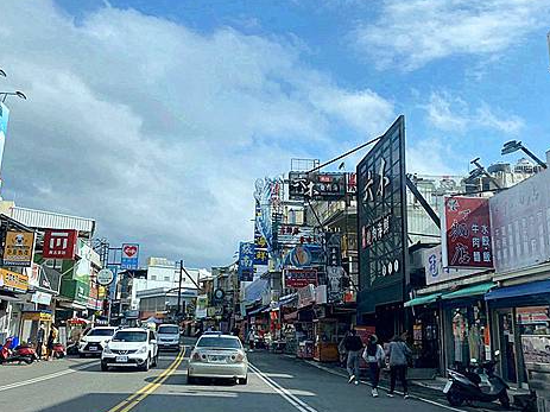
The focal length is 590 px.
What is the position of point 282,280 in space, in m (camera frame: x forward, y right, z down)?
(52.86, 0.64, 6.75)

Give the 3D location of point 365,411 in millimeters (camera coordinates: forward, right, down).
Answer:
(12827, 1973, 4496)

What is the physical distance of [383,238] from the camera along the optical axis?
28387 millimetres

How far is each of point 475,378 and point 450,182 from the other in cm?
1926

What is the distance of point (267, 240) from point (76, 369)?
95.2 feet

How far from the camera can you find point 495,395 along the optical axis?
46.3 feet

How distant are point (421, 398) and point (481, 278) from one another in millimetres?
4382

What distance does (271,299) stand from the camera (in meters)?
56.1

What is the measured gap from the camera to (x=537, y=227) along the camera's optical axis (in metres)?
15.7

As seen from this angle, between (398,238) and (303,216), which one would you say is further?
(303,216)

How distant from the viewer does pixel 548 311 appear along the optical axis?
15778 mm

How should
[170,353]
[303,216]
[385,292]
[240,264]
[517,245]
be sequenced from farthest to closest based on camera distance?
[240,264], [303,216], [170,353], [385,292], [517,245]

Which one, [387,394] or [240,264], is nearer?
[387,394]

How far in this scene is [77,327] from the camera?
52232mm

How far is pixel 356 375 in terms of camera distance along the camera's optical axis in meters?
20.8

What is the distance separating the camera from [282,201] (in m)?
49.8

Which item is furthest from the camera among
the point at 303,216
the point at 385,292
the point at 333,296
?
the point at 303,216

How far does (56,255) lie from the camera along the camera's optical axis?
35.7m

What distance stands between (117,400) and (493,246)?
11.9m

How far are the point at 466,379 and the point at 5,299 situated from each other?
2112cm

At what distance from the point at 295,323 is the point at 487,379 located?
31528 mm

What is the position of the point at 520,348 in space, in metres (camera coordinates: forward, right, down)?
(17.19, 7.13, 4.14)
